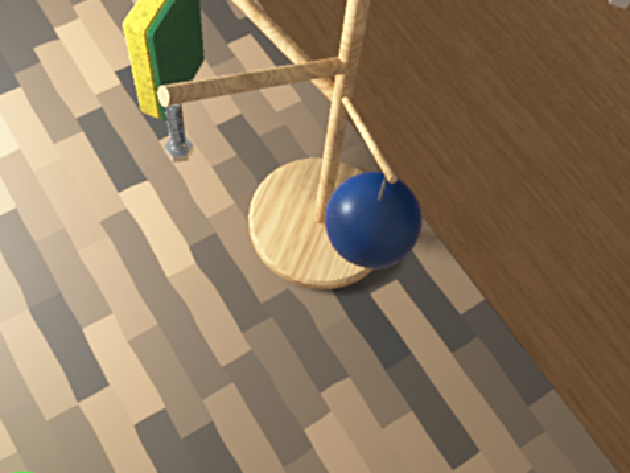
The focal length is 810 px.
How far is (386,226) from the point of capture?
52.6cm

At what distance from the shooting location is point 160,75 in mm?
593

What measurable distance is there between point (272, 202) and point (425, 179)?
0.98 meters

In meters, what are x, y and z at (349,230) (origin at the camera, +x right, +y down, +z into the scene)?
(0.022, -0.004, 0.531)

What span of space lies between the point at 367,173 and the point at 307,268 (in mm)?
183

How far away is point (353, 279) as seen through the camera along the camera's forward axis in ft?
2.34

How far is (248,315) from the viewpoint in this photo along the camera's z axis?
0.70 meters

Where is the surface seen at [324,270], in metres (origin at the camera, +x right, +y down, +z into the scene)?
(0.008, 0.029, 0.711)

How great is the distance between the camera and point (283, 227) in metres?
0.73

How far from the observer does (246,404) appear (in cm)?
66.8

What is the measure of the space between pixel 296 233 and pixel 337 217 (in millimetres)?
192

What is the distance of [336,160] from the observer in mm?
635

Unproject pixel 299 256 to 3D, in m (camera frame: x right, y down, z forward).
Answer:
(-0.014, 0.018, 0.715)

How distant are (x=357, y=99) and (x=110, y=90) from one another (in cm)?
101.0

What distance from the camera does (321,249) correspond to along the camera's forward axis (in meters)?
0.72

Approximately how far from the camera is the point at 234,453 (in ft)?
2.13
